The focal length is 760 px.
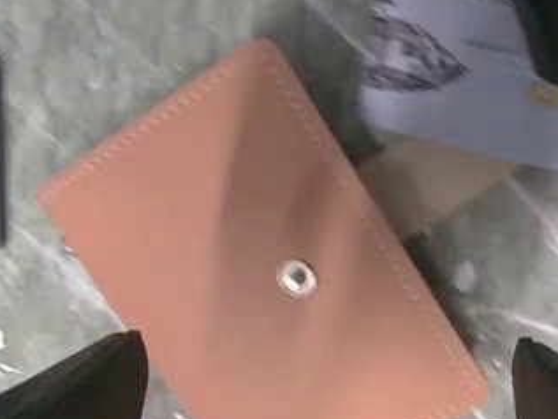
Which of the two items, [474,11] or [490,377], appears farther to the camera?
[490,377]

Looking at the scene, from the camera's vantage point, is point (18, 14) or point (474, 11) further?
point (18, 14)

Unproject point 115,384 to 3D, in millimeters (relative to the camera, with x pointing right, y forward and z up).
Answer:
(-27, 130, -30)

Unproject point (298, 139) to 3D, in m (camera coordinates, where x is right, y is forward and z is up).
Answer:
(0.005, 0.177, 0.016)

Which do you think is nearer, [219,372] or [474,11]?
[474,11]

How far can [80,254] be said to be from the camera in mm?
202

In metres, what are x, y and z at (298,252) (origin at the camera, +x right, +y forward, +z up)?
(0.005, 0.185, -0.011)

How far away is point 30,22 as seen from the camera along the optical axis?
8.04 inches

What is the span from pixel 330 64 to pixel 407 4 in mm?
24

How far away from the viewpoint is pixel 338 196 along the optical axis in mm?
179

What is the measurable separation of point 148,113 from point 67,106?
34 mm

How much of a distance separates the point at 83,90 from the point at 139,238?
4.3 centimetres

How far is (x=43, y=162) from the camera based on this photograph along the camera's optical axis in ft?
0.708

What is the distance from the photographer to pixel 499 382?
0.201 metres

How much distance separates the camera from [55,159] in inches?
8.44

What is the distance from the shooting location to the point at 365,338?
0.187 metres

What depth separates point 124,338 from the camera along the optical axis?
13.5 centimetres

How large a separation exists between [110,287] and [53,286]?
0.033 metres

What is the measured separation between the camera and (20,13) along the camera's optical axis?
20.4 cm

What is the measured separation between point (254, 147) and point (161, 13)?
43 mm

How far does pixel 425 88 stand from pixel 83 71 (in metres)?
0.089
